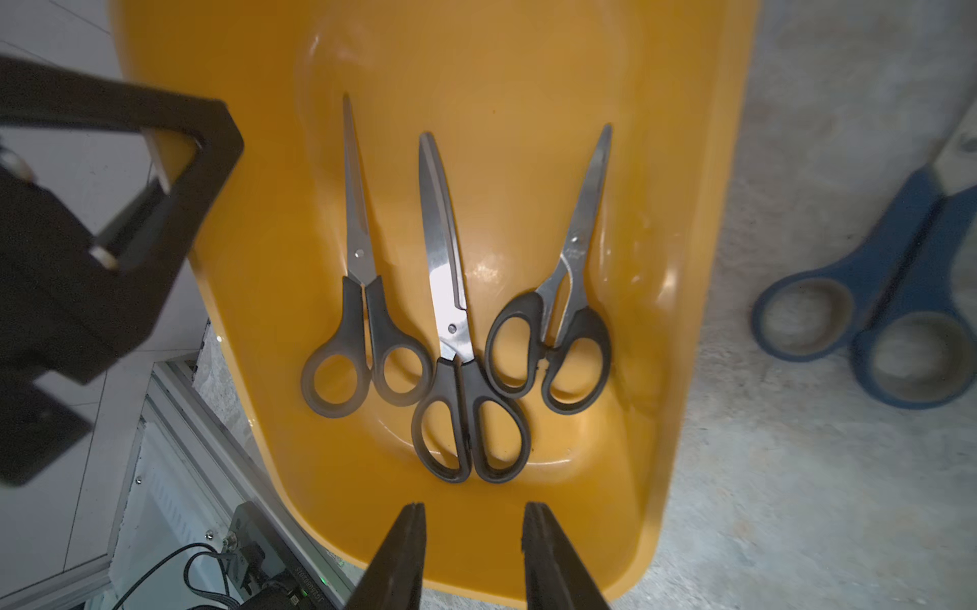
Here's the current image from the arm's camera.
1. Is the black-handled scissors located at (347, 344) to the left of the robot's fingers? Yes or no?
Yes.
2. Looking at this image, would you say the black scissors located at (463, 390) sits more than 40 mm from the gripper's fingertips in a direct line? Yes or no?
Yes.
